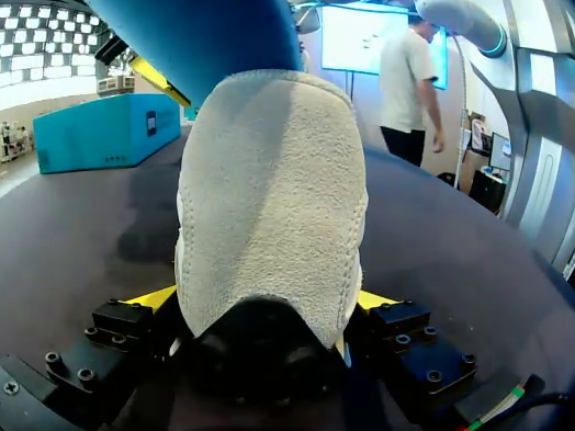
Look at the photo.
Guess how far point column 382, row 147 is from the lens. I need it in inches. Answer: 88.9
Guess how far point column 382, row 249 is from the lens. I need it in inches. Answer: 7.9
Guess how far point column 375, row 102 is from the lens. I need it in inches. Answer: 79.5
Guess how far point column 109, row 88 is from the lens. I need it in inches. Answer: 109.5
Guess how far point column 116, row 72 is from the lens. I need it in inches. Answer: 127.7
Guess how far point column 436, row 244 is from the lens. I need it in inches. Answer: 8.4
